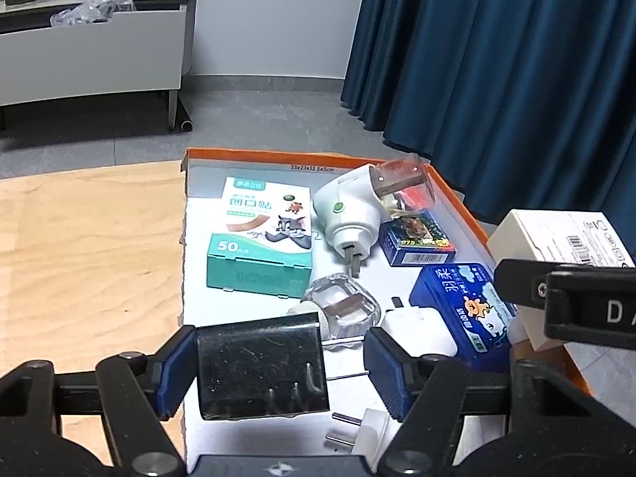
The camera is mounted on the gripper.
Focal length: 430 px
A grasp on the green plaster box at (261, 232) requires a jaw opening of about 7 cm.
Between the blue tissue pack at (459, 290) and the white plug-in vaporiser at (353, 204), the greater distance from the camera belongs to the white plug-in vaporiser.
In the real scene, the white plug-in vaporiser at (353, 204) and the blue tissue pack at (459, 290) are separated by 10 cm, point to point.
